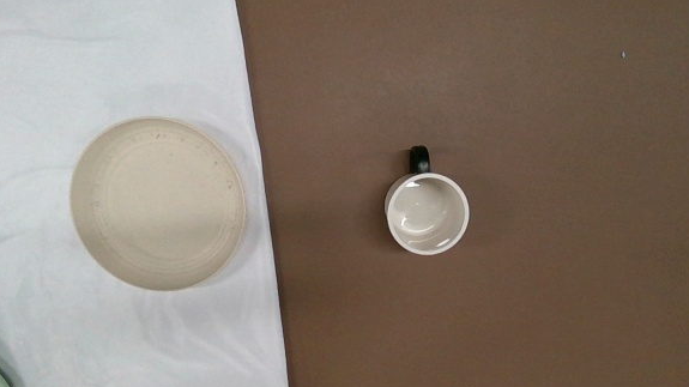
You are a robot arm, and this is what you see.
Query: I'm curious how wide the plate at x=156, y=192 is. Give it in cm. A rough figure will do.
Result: Probably around 22 centimetres.
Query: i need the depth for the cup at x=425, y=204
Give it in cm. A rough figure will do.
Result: 62 centimetres or so.
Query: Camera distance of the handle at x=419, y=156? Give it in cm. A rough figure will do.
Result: Approximately 56 centimetres.
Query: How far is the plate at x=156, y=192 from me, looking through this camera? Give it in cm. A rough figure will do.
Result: About 61 centimetres.
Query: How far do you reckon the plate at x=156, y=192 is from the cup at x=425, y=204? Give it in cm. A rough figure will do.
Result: Close to 36 centimetres.
